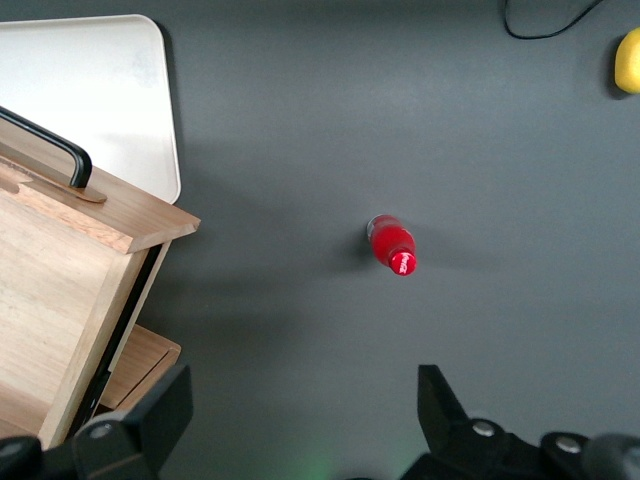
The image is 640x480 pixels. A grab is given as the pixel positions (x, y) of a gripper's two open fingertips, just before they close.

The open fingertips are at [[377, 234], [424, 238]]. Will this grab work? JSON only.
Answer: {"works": false, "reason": "slips"}

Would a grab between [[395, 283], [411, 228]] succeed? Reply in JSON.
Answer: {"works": true}

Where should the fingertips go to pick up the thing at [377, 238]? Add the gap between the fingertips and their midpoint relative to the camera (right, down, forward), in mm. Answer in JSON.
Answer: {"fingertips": [[372, 255], [426, 249]], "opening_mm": 60, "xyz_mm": [83, 13, 428]}

